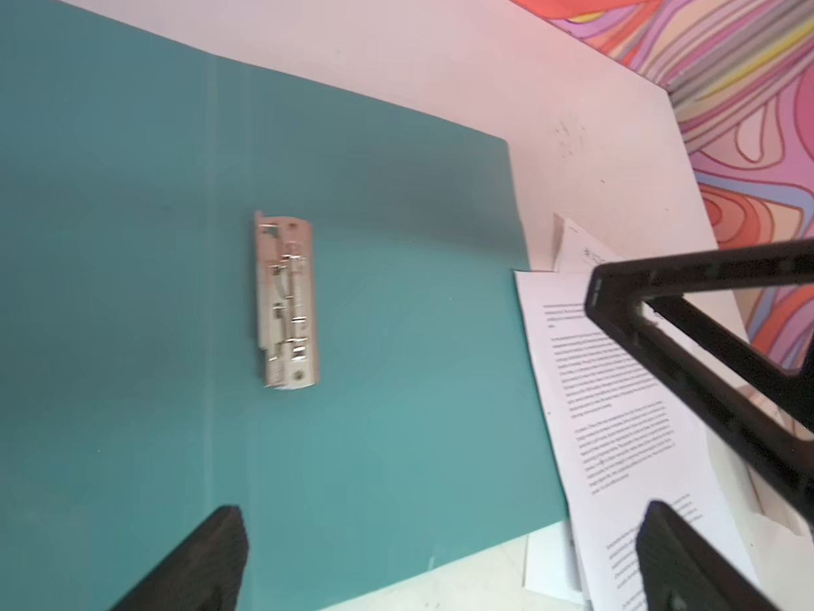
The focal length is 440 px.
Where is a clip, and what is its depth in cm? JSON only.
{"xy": [285, 300], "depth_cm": 26.2}
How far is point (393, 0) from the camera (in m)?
0.410
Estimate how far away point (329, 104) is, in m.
0.330
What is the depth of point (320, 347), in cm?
26.8
